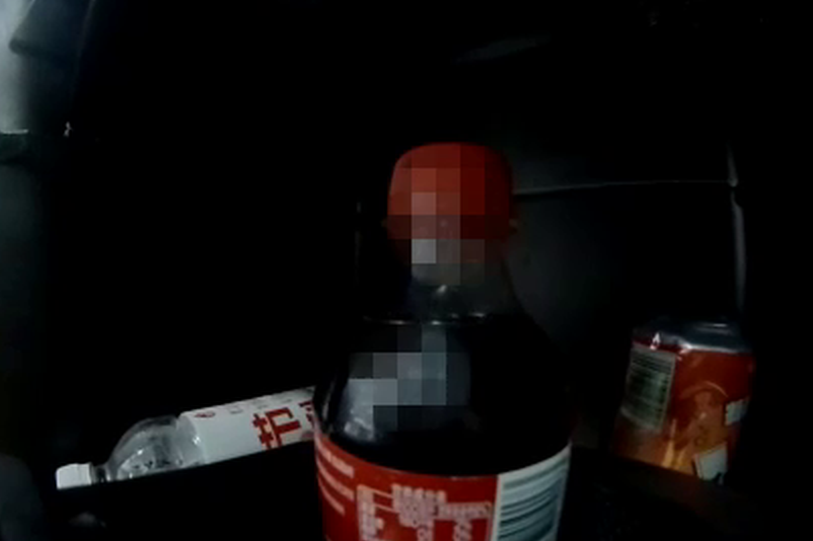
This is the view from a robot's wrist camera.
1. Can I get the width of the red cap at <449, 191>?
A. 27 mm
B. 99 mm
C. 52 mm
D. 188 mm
A
